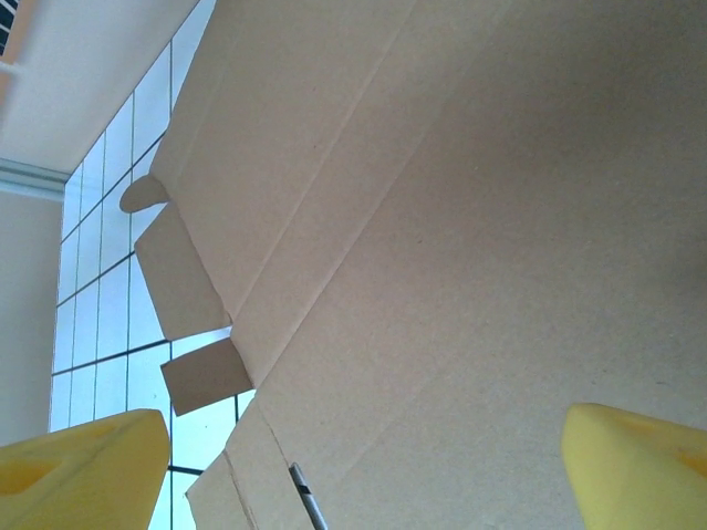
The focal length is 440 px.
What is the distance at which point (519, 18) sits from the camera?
0.562 ft

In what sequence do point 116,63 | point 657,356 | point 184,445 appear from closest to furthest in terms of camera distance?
1. point 657,356
2. point 184,445
3. point 116,63

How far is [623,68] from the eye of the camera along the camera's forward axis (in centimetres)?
14.3

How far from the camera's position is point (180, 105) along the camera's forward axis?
1.302 feet

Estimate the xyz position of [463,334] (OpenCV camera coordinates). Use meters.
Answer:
(0.044, 0.028, 0.173)

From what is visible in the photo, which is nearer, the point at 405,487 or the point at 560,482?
the point at 560,482

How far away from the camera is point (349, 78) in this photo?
0.239m

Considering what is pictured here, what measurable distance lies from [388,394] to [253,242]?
14.3 cm

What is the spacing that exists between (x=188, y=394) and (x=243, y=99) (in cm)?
20.8

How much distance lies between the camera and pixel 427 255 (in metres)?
0.190

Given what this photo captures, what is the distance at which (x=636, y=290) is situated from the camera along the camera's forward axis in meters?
0.133

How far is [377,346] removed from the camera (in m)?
0.204

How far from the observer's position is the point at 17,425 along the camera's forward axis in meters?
0.634

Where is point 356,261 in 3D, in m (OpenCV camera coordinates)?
(0.002, -0.002, 0.219)

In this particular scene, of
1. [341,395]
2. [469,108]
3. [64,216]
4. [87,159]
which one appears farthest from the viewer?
[64,216]

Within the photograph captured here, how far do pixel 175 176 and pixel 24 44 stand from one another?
0.888ft

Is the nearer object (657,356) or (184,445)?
(657,356)

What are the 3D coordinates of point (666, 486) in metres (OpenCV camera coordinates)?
(0.045, 0.032, 0.063)

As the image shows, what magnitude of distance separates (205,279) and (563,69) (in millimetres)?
269

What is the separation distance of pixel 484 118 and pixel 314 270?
11.6cm

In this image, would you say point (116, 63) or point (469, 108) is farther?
point (116, 63)

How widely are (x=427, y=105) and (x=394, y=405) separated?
0.445 ft

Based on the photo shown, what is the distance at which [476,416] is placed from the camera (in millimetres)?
166
